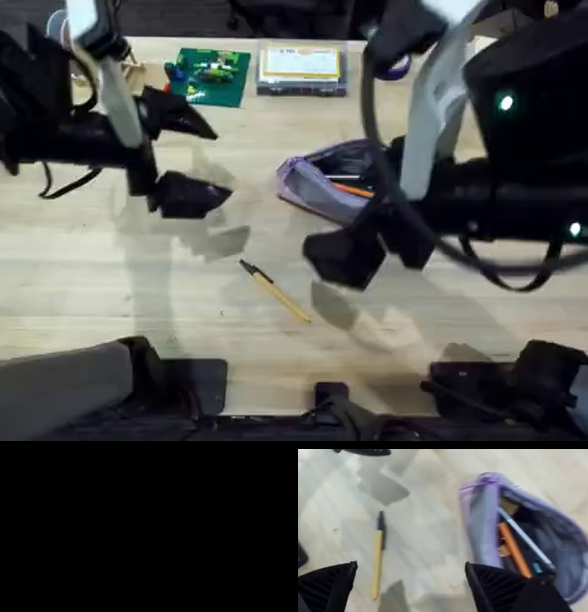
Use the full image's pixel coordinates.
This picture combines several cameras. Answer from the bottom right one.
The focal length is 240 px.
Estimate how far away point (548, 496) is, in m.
0.38
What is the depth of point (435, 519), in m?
0.40
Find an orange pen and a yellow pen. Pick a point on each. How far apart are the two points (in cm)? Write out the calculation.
Orange pen: pixel (512, 549), depth ≈ 34.5 cm
Yellow pen: pixel (378, 557), depth ≈ 39.7 cm
Difference in the image plane ≈ 20.0 cm
Depth difference = 39.7 - 34.5 = 5.2 cm
Total distance = sqrt(difference in the image plane^2 + depth difference^2) = sqrt(20.0^2 + 5.2^2) = 20.7 cm
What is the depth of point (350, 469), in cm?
43.2
